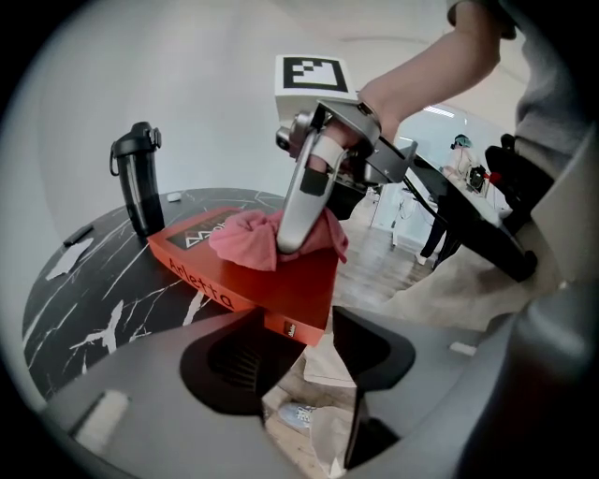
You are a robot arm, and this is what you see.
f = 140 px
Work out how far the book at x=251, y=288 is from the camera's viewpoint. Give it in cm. That's 11.1 centimeters.
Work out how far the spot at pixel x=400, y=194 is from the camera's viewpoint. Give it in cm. That's 191.3 centimeters.
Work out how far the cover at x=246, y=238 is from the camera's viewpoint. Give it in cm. That's 11.3 centimeters.
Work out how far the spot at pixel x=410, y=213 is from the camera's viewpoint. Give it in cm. That's 190.9 centimeters.
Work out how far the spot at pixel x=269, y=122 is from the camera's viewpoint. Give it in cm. That's 82.4 centimeters.
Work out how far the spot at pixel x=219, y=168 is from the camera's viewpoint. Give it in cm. That's 72.1 centimeters.
